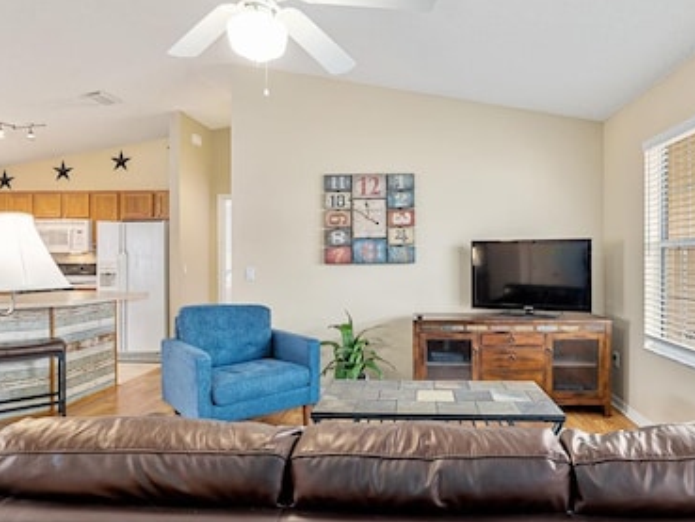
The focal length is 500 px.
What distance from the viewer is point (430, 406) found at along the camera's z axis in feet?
7.97

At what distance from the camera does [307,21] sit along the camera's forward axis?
2189mm

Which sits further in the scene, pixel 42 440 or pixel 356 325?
pixel 356 325

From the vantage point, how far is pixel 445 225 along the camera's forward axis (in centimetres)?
429

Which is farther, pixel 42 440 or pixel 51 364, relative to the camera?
pixel 51 364

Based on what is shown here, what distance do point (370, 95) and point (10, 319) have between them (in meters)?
3.37

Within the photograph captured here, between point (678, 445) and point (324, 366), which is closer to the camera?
point (678, 445)

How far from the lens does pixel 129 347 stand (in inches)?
244

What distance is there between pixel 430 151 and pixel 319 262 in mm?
1393

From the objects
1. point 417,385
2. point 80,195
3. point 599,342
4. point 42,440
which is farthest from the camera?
point 80,195

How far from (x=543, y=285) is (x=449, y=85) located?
1798 millimetres

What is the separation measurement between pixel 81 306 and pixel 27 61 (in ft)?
6.37

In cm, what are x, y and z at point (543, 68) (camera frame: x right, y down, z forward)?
(136, -131, 323)

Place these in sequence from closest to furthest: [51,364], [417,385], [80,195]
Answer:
[417,385] < [51,364] < [80,195]

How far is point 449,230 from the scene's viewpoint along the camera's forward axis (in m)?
4.28

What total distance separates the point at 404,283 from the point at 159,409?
7.38 feet

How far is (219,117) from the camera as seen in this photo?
5983 mm

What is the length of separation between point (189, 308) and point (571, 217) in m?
3.15

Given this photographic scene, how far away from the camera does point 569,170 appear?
4093 millimetres

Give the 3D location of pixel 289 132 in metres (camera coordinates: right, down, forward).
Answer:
(-0.47, -1.14, 4.52)

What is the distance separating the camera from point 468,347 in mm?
3819

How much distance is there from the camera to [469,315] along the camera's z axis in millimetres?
4008

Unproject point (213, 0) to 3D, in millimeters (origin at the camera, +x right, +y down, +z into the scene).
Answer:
(-801, -1626, 3254)
